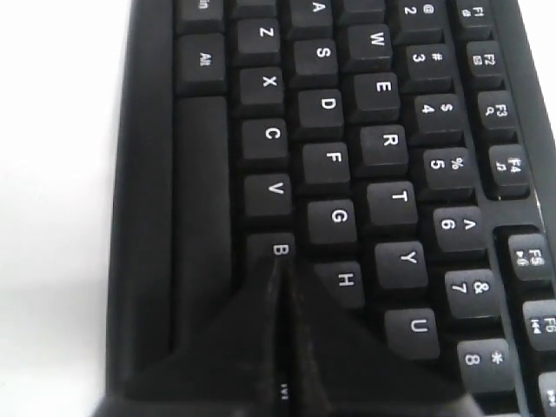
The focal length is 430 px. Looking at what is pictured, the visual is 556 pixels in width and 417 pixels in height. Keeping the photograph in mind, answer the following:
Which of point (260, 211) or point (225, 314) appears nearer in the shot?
point (225, 314)

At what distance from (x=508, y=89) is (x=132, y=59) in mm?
129

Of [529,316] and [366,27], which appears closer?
[529,316]

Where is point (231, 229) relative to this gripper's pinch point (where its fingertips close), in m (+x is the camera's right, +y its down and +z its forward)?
(-0.016, -0.022, 0.010)

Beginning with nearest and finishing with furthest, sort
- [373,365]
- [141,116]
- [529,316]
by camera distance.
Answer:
[373,365] → [529,316] → [141,116]

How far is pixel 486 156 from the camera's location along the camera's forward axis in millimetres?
136

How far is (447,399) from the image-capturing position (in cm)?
5.3

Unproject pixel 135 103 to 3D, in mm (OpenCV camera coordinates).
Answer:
(-48, -29, 146)

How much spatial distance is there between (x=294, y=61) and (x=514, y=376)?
11.5 cm

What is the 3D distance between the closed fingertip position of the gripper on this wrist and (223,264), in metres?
0.022

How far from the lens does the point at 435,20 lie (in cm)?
15.0

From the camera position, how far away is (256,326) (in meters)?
0.078

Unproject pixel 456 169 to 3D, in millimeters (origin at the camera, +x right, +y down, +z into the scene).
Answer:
(56, -7, 135)

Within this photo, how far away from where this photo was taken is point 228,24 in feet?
0.497

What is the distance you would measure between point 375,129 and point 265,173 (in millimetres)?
38

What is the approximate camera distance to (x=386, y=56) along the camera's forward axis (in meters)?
0.146

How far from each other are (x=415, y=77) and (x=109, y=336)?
0.414ft

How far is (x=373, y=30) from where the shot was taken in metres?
0.148

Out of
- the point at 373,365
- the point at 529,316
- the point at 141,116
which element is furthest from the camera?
the point at 141,116

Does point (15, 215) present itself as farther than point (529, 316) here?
Yes

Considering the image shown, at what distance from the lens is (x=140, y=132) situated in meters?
0.142

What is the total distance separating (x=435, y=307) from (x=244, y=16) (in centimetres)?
11.4

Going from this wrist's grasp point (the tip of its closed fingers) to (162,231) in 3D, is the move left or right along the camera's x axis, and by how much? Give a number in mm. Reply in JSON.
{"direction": "left", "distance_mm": 37}

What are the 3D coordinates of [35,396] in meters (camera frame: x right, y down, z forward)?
(-0.074, 0.063, 0.132)

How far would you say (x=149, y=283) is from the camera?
12.8cm

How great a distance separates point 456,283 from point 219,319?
0.076 m

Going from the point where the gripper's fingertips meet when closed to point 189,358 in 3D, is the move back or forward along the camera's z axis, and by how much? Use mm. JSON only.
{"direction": "back", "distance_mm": 55}
